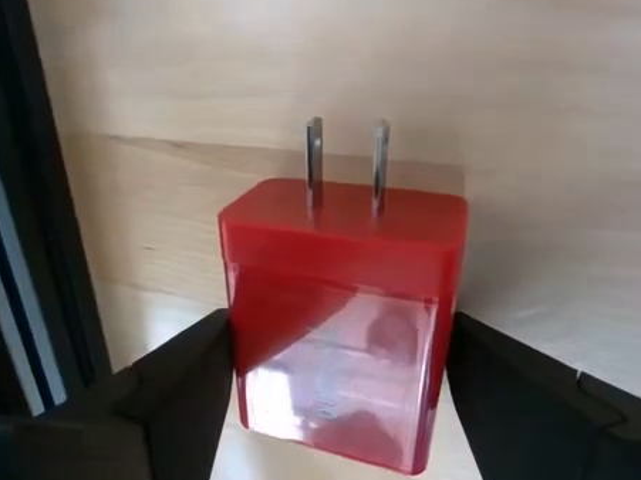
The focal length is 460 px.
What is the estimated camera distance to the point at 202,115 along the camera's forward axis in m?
0.104

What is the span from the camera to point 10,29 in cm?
10.8

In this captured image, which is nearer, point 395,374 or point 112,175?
point 395,374

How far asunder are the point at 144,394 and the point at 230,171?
5.8cm

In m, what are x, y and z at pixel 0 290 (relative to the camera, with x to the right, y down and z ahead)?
(-0.099, 0.016, 0.136)

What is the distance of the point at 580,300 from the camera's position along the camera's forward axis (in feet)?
0.313

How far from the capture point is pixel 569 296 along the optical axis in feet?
0.314

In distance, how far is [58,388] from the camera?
14.8 centimetres

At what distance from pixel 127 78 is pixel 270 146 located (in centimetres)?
3.9

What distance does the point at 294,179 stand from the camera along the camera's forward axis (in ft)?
0.348

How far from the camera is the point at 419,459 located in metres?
0.098

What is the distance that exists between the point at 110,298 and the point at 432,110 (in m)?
0.108

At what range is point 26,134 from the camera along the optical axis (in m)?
0.119

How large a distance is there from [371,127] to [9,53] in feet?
0.303

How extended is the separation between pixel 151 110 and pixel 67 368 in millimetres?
94

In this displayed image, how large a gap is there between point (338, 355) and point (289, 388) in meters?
0.015

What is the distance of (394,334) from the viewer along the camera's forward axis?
88mm

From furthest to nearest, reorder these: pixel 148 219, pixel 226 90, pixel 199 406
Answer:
pixel 148 219, pixel 226 90, pixel 199 406

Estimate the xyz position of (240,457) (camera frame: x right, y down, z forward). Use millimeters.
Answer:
(-28, 77, 158)

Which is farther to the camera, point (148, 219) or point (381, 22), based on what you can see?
point (148, 219)

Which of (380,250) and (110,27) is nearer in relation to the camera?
(380,250)

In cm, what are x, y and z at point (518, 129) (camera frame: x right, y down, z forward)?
(3.6, -2.0, 8.6)

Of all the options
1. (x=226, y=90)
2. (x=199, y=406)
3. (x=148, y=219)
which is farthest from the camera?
(x=148, y=219)
